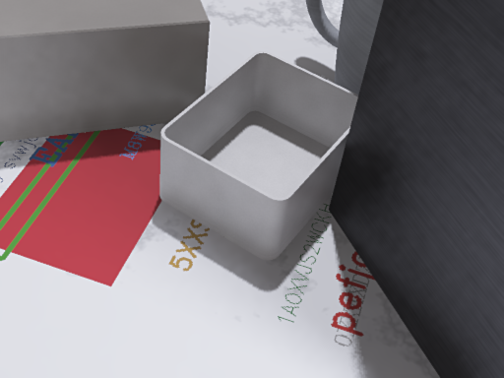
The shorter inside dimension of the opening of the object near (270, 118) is 2.8 in.
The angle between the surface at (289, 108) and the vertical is 0°.
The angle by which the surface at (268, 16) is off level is 0°.
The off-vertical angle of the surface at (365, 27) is 2°.
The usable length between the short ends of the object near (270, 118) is 3.6 in.
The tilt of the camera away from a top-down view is 44°.
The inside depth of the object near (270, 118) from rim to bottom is 1.7 in.
